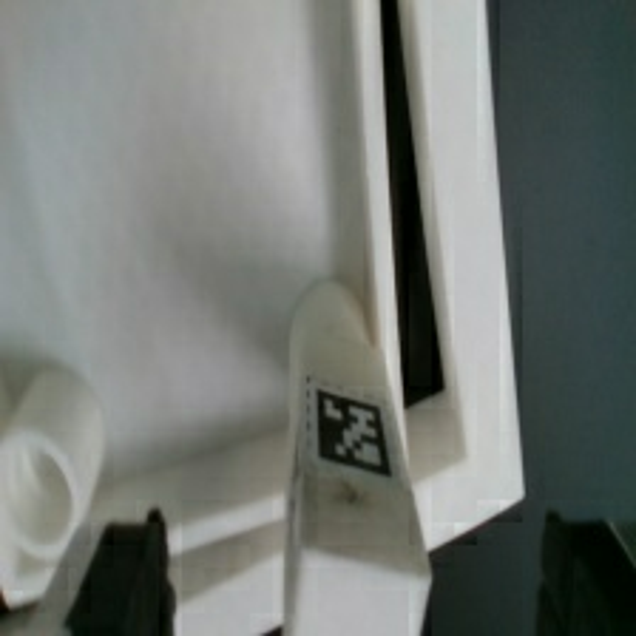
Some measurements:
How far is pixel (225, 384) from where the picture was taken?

19.1 centimetres

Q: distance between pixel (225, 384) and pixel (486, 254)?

10.8 centimetres

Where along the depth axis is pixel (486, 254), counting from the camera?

15.3 centimetres

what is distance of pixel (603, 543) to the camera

7.5 centimetres

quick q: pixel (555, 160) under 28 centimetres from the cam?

yes

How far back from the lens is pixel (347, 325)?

16.5 centimetres

